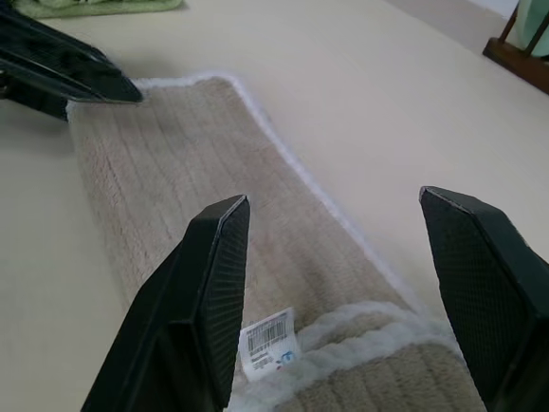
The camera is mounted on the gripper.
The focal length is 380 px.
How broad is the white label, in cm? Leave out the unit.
2.3
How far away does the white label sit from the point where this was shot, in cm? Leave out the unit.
14.8
